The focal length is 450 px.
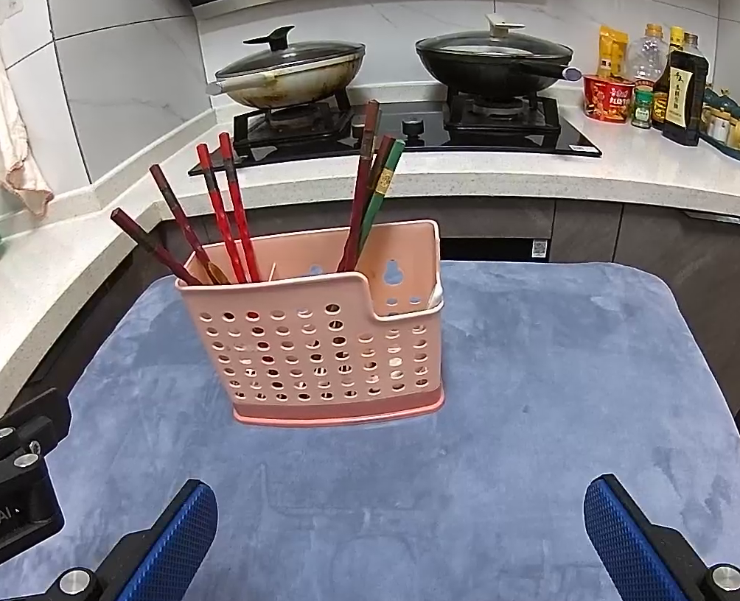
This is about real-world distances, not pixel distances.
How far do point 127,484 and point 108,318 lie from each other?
14.07 inches

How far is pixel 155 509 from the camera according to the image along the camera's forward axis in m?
0.315

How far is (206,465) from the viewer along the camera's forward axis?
13.72 inches

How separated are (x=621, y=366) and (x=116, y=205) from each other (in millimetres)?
848

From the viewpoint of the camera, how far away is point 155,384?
0.436 m

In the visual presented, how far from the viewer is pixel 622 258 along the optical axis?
71.3 centimetres

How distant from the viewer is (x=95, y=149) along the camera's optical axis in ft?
2.414

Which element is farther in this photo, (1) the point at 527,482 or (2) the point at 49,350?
(2) the point at 49,350

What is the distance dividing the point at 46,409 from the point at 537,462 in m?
0.319

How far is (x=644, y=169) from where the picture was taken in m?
0.663

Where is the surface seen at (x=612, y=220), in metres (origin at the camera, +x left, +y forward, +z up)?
(-0.398, 0.676, 0.143)

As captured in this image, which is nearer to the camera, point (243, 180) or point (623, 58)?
point (243, 180)

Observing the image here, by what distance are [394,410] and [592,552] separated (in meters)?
0.194

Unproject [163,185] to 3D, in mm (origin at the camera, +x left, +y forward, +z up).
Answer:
(159, 321, 92)

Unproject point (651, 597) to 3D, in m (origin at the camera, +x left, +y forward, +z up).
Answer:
(-0.052, 0.059, -0.054)

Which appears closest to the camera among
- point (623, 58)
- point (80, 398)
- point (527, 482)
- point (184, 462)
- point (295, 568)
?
point (295, 568)

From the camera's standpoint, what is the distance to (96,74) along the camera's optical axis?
0.700m

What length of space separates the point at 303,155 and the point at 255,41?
278 mm

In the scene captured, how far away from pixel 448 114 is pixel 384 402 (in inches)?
29.97

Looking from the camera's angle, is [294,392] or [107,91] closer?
[294,392]

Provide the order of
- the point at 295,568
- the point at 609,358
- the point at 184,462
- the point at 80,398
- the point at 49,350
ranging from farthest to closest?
the point at 49,350, the point at 80,398, the point at 609,358, the point at 184,462, the point at 295,568

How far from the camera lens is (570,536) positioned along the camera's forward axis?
261 mm

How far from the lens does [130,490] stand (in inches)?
13.09
